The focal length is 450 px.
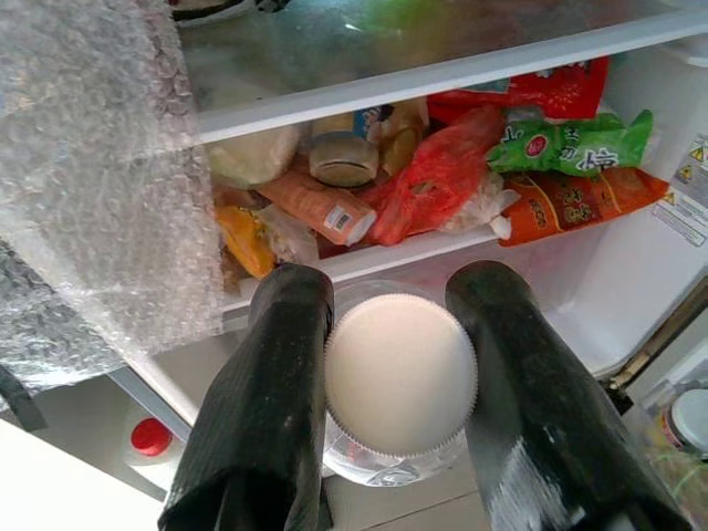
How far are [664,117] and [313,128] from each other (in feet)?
1.282

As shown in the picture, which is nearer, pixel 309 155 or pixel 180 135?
pixel 180 135

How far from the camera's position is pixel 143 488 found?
593 millimetres

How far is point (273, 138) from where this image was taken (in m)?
0.456

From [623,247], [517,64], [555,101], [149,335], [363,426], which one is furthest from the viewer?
[623,247]

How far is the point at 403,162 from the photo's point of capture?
1.664ft

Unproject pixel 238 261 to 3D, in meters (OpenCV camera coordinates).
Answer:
(-0.125, -0.006, 0.477)

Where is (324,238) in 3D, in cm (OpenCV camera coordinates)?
(-3.4, -3.2, 49.6)

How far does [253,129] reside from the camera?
33.7 cm

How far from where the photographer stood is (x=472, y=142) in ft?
1.541

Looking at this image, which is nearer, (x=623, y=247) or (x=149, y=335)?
(x=149, y=335)

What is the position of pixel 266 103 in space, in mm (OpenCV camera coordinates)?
(-70, -129, 350)

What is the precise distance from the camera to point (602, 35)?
0.381 metres

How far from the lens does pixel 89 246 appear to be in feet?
0.753

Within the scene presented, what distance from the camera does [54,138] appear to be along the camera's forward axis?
190mm

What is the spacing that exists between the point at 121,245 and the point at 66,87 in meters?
0.085

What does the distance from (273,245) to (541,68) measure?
0.301 meters

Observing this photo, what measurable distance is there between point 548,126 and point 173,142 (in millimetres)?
408

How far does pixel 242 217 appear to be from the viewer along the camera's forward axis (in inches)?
18.35

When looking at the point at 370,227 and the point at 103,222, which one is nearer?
the point at 103,222

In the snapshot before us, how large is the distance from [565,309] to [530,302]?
73.3 centimetres

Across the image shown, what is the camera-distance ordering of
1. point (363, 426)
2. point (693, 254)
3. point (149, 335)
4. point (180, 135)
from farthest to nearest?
point (693, 254) > point (149, 335) > point (180, 135) > point (363, 426)

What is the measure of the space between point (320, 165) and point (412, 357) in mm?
435
